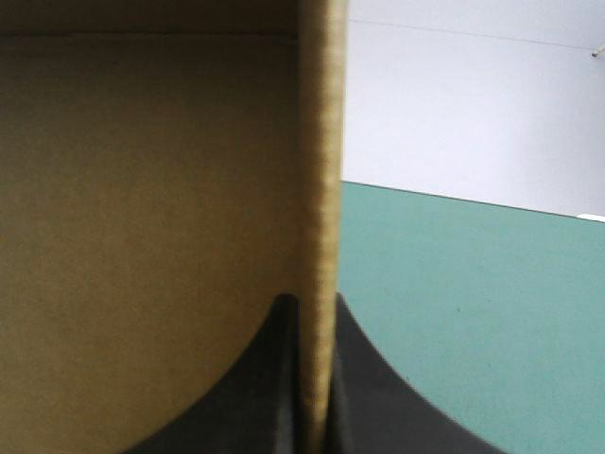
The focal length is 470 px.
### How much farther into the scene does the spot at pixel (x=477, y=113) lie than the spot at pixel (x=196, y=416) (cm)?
54.2 centimetres

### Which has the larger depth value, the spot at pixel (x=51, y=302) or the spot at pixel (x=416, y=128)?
the spot at pixel (x=416, y=128)

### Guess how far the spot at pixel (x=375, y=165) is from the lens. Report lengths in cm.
55.3 centimetres

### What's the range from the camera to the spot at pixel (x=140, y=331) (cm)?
17.5 centimetres

